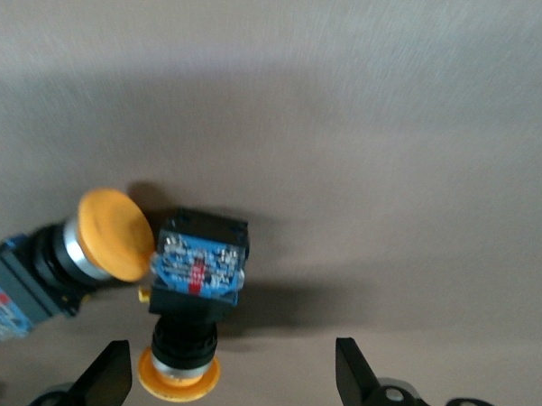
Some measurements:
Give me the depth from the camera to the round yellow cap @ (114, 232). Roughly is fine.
5 in
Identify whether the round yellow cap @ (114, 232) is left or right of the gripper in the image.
left
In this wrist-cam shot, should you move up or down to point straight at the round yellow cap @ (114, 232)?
up
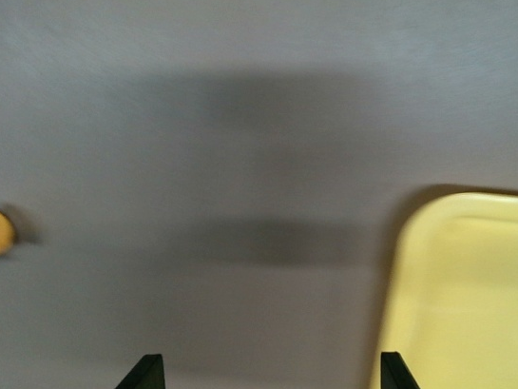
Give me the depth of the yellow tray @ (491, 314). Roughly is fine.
10 in
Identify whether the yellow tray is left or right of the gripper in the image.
right
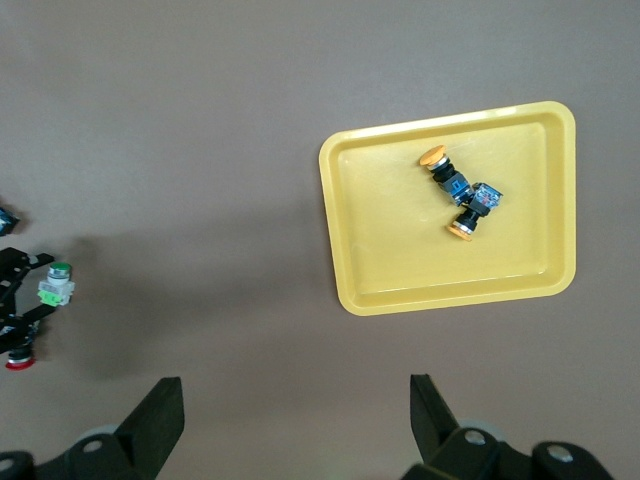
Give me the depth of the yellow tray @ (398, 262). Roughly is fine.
23 in
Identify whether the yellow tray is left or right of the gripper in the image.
right
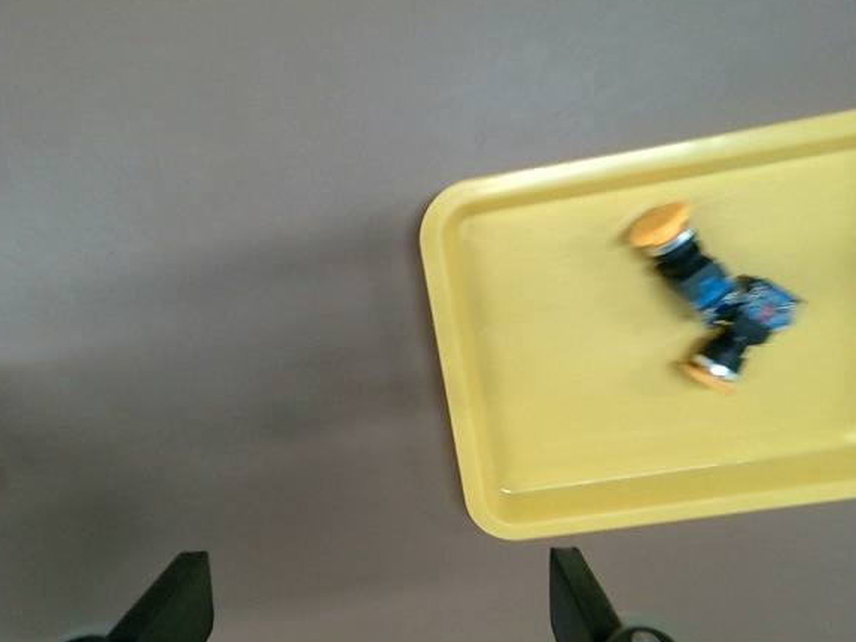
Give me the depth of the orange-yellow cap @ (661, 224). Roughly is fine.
14 in
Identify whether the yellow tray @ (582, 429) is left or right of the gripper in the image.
right
